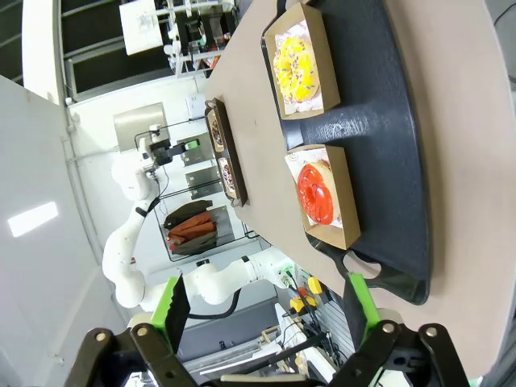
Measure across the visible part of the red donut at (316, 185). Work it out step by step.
Real size ≈ 9.2 cm
Opposite edges: (311, 163), (323, 224)
Size in pixels = √((323 - 311)² + (224 - 163)²) = 62 px
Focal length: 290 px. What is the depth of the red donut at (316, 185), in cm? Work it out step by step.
Depth = focal length · real size / size in pixels = 290 · 9.2 / 62 = 43.0 cm
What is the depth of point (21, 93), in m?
2.283
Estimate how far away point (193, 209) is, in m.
4.331
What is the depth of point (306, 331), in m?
1.135
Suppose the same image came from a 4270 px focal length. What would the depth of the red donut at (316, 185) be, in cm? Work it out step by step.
Depth = focal length · real size / size in pixels = 4270 · 9.2 / 62 = 633.6 cm
